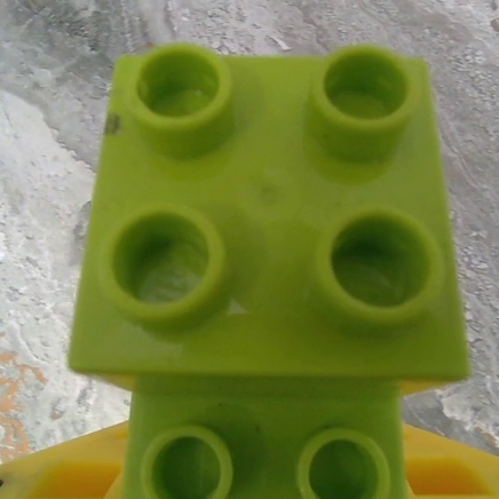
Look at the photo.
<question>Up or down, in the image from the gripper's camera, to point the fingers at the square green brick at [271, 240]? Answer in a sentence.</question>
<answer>The gripper should go up.</answer>
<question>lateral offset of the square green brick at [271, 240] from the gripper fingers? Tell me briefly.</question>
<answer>Should be 0.1 centimeters right.</answer>
